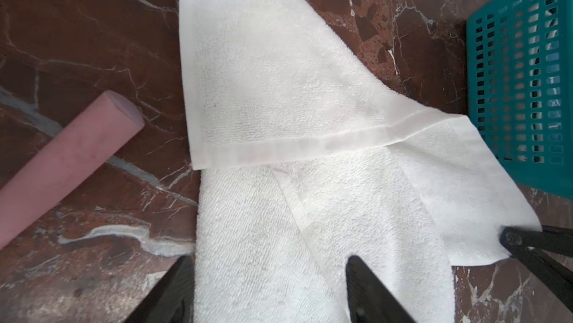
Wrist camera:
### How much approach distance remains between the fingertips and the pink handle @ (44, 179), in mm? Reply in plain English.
The forward distance from the fingertips along the gripper's axis to the pink handle @ (44, 179) is 35 millimeters.

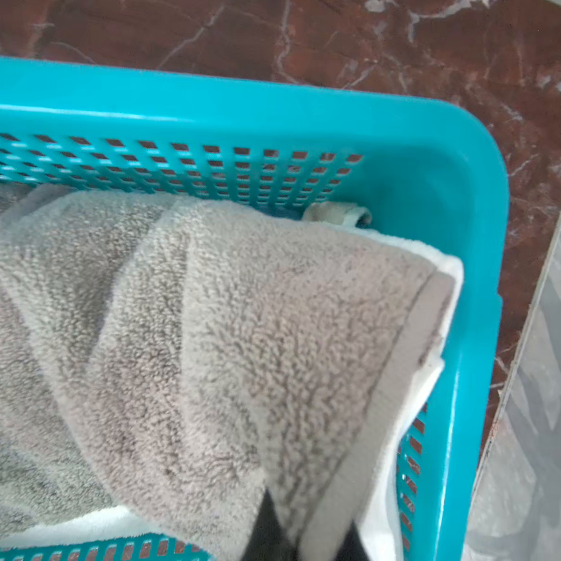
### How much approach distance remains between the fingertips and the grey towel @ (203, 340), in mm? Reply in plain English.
The forward distance from the fingertips along the gripper's axis to the grey towel @ (203, 340) is 19 millimeters.

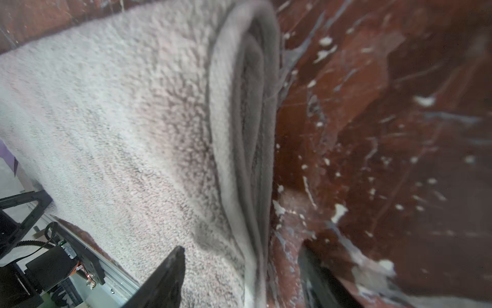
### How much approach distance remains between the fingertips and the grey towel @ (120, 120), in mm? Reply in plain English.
The forward distance from the fingertips along the gripper's axis to the grey towel @ (120, 120) is 22 millimeters.

